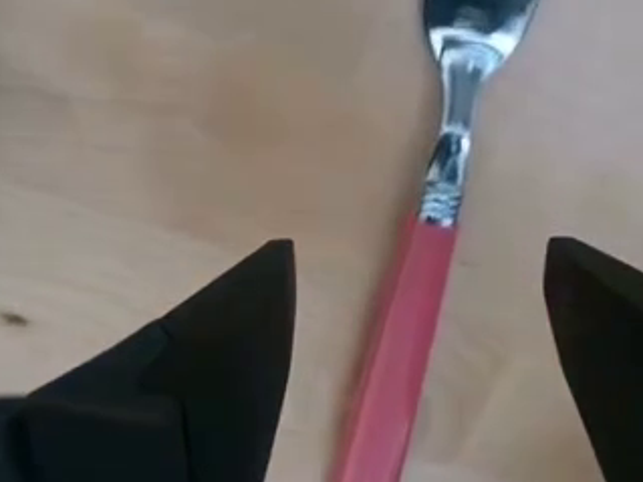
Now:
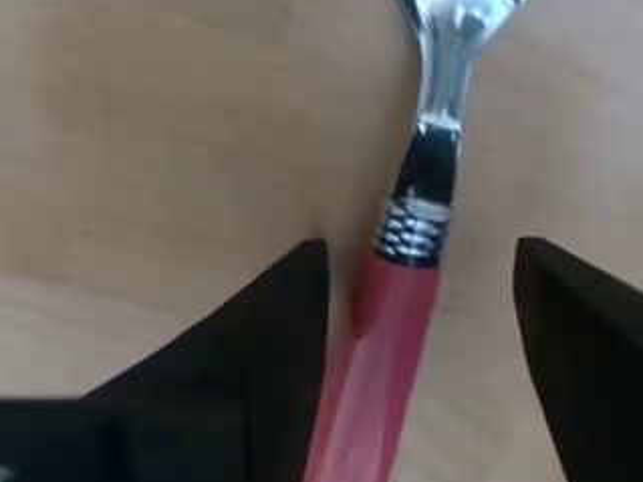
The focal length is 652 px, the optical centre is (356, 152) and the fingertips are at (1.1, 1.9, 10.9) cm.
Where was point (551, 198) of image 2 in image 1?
[540, 185]
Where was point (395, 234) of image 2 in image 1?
[426, 203]
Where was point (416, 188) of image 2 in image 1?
[439, 173]
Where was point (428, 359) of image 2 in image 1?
[448, 302]
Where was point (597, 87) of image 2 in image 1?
[563, 109]
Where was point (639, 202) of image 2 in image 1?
[600, 187]
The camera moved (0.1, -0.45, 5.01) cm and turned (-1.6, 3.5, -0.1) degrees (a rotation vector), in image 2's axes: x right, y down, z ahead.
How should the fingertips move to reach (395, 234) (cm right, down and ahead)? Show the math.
Match in image 1: (426, 203)
Lens distortion: small
With the camera's turn undone = (426, 203) rotated by (1.6, -3.5, 0.1) degrees = (386, 185)
Shift in y = 185 - 234 = -49 px
Pixels from centre = 185 - 152 = 33 px
Depth = (focal length * move down - pixels from centre * move ahead) / shift = (652 * (-0.45) - 33 * 5.01) / (-49) = (-293.4 - 165.33) / (-49) = -458.73 / (-49) = 9.4 cm
Right of the camera = (x - centre x) * depth / focal length = (395 - 356) * 9.4 / 652 = 0.6 cm
Down from the camera = (y - centre y) * depth / focal length = (234 - 152) * 9.4 / 652 = 1.2 cm
From the fingertips = (right, down, depth) - fingertips = (0.6, 1.2, 9.4) - (1.1, 1.9, 10.9) = (-0.5, -0.7, -1.5) cm
Between the fingers? maybe
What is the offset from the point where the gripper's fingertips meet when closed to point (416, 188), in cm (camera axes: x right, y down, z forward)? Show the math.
Match in image 1: (439, 173)
Lens distortion: small
With the camera's turn undone = (439, 173) rotated by (1.6, -3.5, 0.1) degrees = (399, 155)
Shift in y = 155 - 188 = -33 px
Pixels from centre = 155 - 152 = 3 px
Depth = (focal length * move down - pixels from centre * move ahead) / shift = (652 * (-0.45) - 3 * 5.01) / (-33) = (-293.4 - 15.03) / (-33) = -308.43 / (-33) = 9.3 cm
Right of the camera = (x - centre x) * depth / focal length = (416 - 356) * 9.3 / 652 = 0.9 cm
Down from the camera = (y - centre y) * depth / focal length = (188 - 152) * 9.3 / 652 = 0.5 cm
From the fingertips = (right, down, depth) - fingertips = (0.9, 0.5, 9.3) - (1.1, 1.9, 10.9) = (-0.2, -1.4, -1.6) cm
Between the fingers? no
